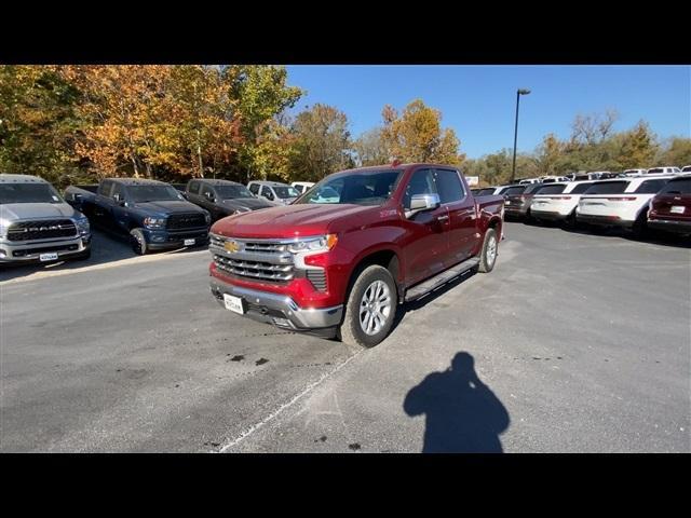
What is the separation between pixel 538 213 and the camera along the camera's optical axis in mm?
14062

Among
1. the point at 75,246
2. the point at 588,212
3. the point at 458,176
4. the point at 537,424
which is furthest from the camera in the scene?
the point at 588,212

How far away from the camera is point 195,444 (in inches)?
89.3

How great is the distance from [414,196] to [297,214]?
1.38 metres

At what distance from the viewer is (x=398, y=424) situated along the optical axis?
2434mm

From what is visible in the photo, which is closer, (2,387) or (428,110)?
(2,387)

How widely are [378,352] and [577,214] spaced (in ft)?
37.5

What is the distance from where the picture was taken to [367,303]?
3.54 metres

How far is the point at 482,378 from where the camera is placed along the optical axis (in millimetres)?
3059

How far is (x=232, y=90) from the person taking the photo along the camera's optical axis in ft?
70.7

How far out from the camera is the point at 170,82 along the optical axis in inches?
659

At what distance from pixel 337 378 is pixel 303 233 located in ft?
4.39

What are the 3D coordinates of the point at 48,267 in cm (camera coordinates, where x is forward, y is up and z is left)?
(792, -19, 690)

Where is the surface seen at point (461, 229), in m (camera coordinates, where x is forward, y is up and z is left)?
(5.20, 0.45, -1.77)

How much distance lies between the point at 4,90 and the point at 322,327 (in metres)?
18.7

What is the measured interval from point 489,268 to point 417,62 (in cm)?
484

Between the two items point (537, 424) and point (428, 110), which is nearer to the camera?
point (537, 424)

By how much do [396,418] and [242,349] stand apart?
6.26 feet

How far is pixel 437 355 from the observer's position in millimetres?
3459

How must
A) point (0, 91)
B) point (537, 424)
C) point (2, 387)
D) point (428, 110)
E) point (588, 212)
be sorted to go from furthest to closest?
point (428, 110), point (0, 91), point (588, 212), point (2, 387), point (537, 424)

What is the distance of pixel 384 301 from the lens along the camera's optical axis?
147 inches

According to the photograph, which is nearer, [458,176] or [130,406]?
[130,406]

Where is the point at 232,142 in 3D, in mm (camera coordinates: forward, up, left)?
(21562, 7330, 7125)
